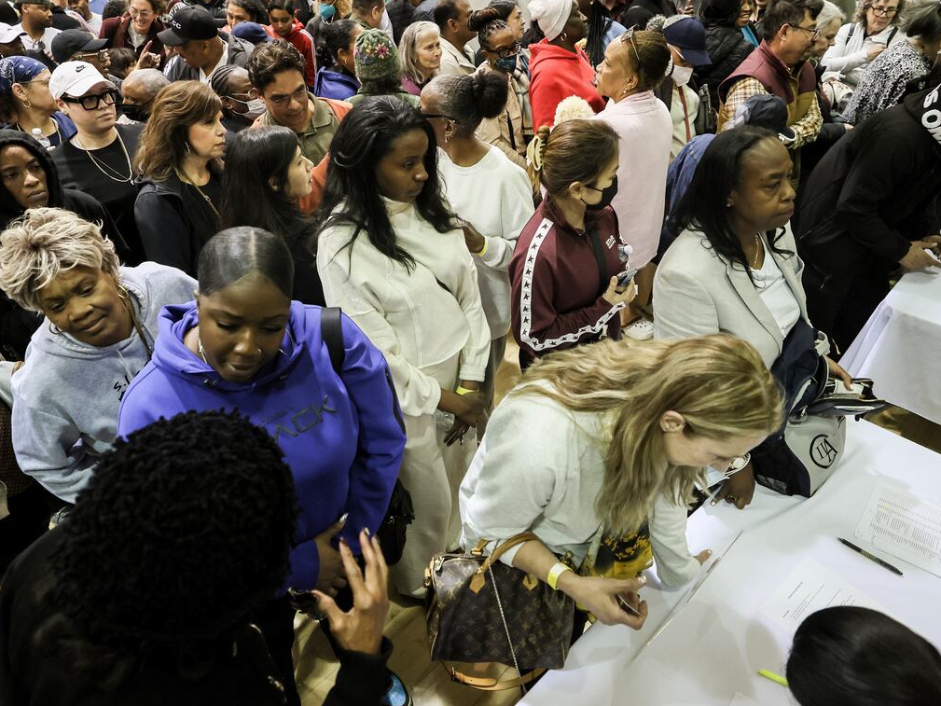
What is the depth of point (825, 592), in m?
1.57
